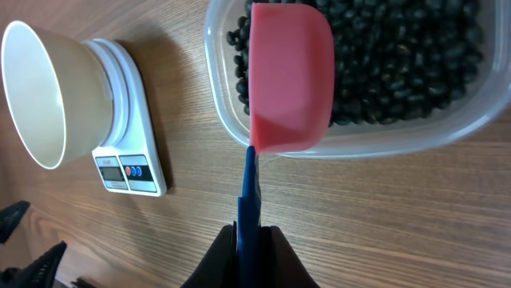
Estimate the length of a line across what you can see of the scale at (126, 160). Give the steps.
Real size ≈ 21.6 cm
Edges: (99, 38), (134, 194)
Size in pixels = √((134 - 99)² + (194 - 38)²) = 160 px
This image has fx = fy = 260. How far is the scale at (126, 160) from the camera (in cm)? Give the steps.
Depth = focal length · real size / size in pixels = 260 · 21.6 / 160 = 35.1 cm
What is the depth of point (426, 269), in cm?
19.9
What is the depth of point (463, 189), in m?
0.176
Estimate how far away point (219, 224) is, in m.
0.319
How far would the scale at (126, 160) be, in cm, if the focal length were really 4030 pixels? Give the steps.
Depth = focal length · real size / size in pixels = 4030 · 21.6 / 160 = 544.0 cm
